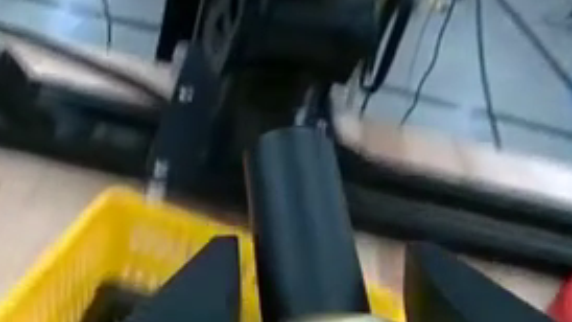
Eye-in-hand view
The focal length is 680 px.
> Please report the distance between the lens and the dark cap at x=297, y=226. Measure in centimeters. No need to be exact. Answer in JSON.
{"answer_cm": 10}
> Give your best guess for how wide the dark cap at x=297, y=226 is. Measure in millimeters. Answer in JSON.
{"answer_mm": 15}
